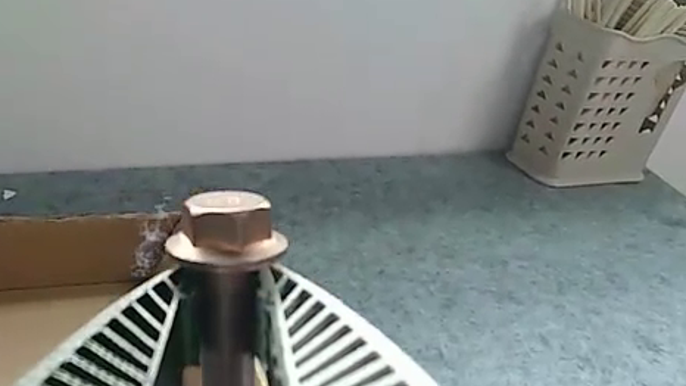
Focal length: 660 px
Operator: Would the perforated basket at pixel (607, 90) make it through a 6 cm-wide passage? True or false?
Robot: False
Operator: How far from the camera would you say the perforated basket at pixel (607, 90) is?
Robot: About 0.611 m
